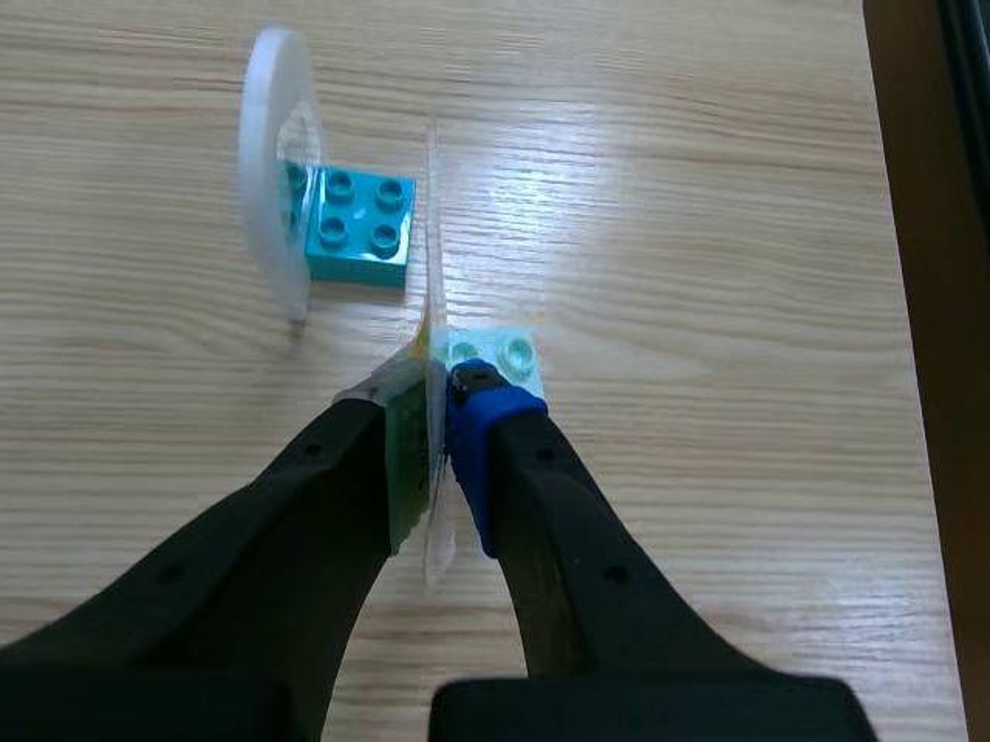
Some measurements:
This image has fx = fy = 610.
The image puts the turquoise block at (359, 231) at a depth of 8 inches.
